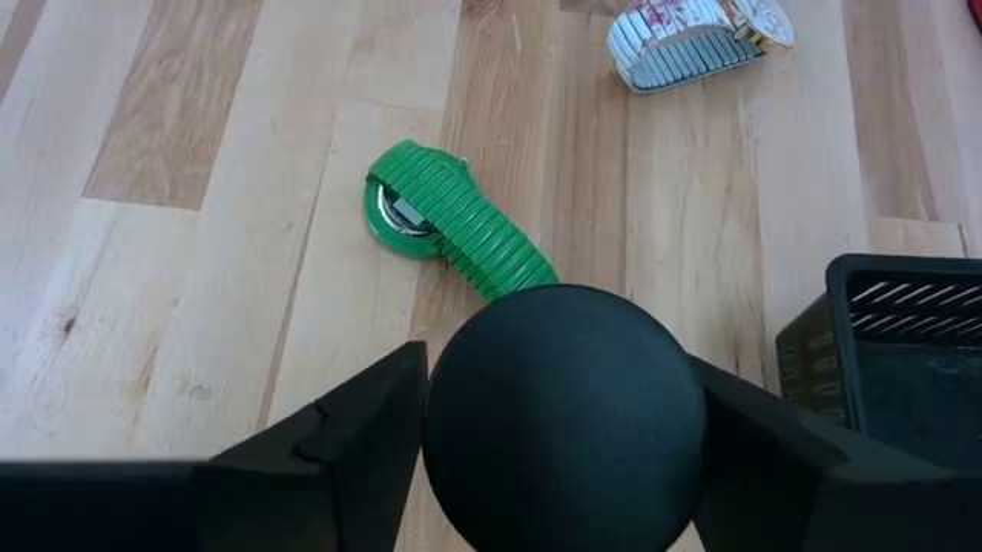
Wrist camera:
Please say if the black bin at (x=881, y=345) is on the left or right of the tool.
right
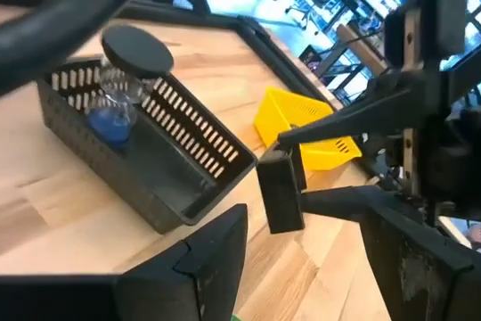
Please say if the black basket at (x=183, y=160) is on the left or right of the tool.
left
